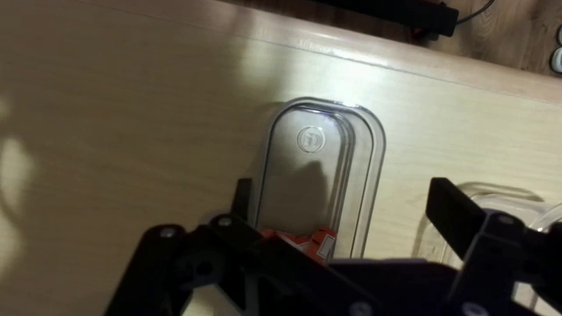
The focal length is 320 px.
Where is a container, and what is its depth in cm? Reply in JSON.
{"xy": [317, 181], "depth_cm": 26.8}
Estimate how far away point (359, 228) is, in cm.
27.8
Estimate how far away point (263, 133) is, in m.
0.258
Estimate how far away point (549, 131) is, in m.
0.283
